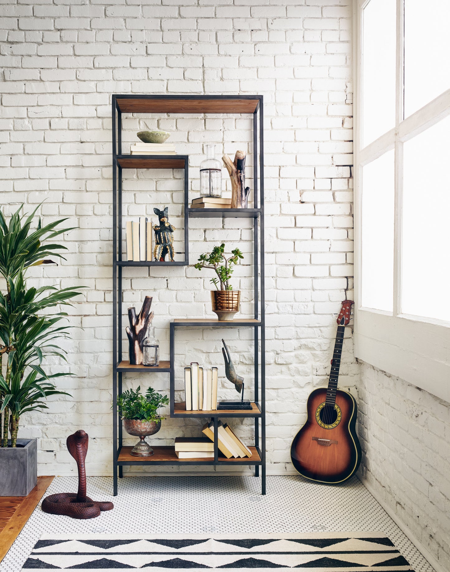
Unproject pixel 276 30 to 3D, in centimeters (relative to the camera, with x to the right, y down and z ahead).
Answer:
(28, -140, 259)

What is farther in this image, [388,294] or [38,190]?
[38,190]

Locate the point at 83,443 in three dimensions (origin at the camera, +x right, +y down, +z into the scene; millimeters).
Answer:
(-645, 716, 2156)

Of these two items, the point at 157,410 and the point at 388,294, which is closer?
the point at 388,294

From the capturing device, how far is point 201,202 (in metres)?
2.33

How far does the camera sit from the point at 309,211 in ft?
8.64

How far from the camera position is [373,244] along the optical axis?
2416mm

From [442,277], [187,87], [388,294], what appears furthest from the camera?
[187,87]

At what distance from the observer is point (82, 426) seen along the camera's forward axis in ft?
8.55

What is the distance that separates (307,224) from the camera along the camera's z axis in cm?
263

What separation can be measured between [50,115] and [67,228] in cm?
67

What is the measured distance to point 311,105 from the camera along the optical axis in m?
2.62

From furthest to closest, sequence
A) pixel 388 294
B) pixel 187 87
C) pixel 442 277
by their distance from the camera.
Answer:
pixel 187 87, pixel 388 294, pixel 442 277

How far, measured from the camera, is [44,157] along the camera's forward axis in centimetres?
259

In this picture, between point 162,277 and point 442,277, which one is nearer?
point 442,277

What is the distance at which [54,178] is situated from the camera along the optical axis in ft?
8.52

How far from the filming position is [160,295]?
2609 mm

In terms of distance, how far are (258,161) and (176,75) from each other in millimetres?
646

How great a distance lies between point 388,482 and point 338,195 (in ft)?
4.88

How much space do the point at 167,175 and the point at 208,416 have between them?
4.26 feet

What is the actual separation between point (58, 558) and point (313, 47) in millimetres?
2716

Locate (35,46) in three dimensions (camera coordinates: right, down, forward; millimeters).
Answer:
(-1031, -1299, 2570)

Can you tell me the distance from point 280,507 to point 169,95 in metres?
2.05
